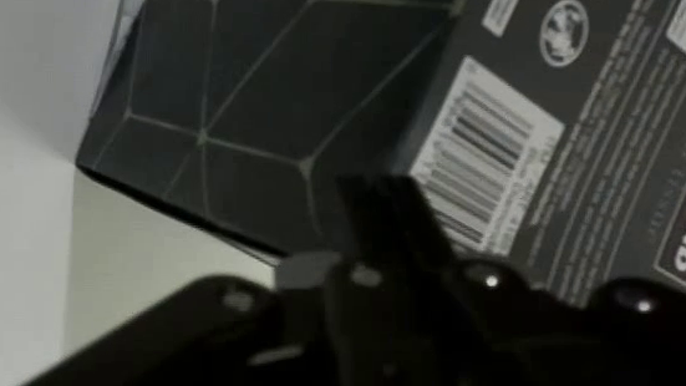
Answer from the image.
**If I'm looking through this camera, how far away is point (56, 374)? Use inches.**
4.1 in

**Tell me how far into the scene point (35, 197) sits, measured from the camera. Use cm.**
25.8 cm

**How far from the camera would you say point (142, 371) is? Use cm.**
10.4 cm

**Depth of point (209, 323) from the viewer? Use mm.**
114 mm

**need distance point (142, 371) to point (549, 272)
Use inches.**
4.4 in

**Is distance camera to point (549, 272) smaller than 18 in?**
yes

